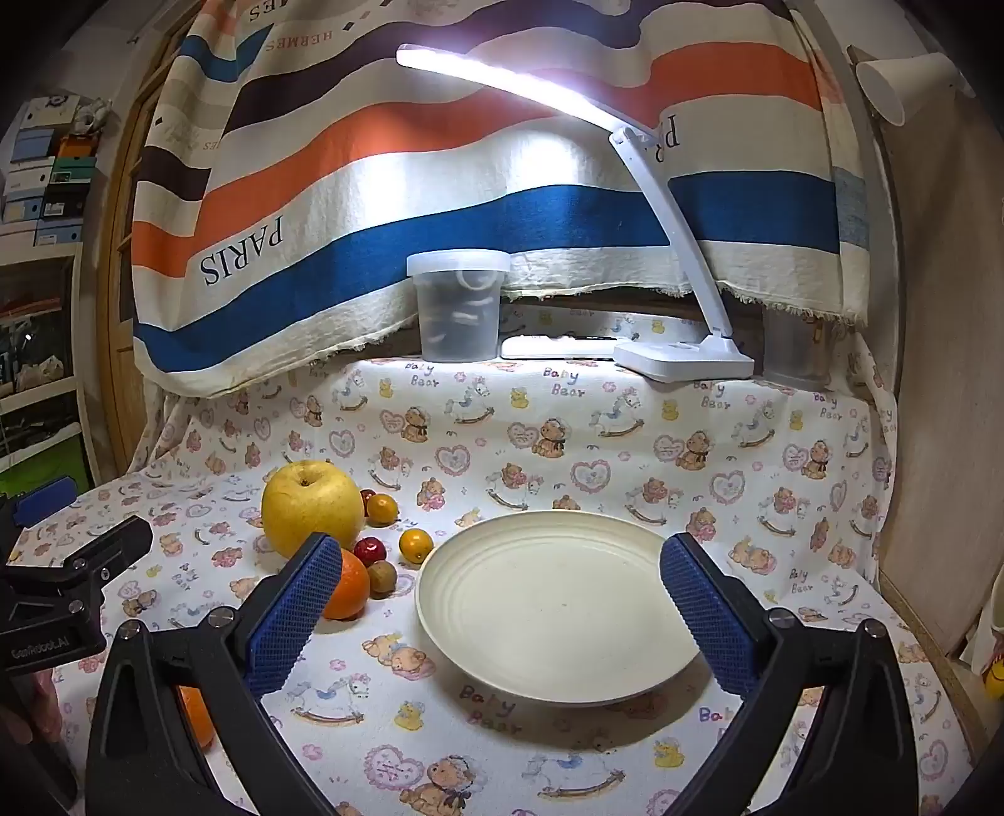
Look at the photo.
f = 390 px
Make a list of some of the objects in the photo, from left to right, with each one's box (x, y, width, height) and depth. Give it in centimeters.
- yellow pear: [262, 460, 103, 98], 25.5 cm
- orange fruit: [323, 549, 47, 71], 21.2 cm
- small red fruit: [353, 537, 34, 30], 27.8 cm
- orange fruit: [366, 493, 32, 32], 34.2 cm
- small brown fruit: [367, 561, 30, 35], 25.0 cm
- white desk lamp: [397, 45, 357, 337], 30.9 cm
- orange fruit: [399, 528, 35, 36], 28.6 cm
- clear plastic container: [407, 249, 104, 113], 34.1 cm
- cream round plate: [415, 510, 283, 196], 23.8 cm
- clear plastic container: [763, 308, 70, 83], 28.6 cm

